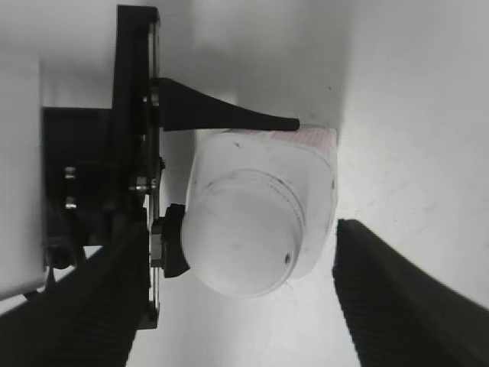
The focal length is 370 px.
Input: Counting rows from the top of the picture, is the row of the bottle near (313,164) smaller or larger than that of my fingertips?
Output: Smaller.
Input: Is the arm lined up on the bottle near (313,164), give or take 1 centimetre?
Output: Nope.
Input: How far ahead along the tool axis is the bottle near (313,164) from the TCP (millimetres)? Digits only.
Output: 22
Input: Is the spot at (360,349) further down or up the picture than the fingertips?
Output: Down.
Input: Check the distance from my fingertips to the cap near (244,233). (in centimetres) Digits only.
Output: 0.8
